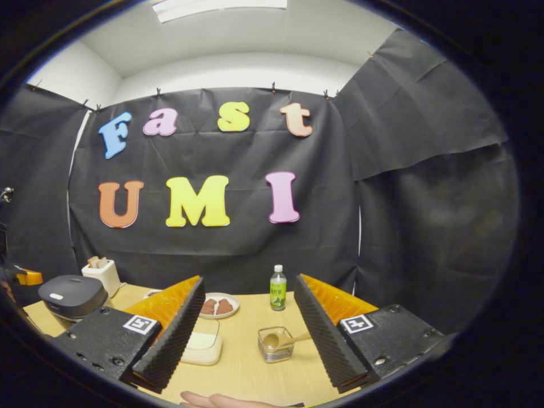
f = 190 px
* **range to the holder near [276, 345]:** 317 mm.
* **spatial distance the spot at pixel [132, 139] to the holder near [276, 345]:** 1328 mm.
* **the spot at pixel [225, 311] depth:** 564 mm.
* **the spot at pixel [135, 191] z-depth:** 820 mm.
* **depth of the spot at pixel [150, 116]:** 860 mm.
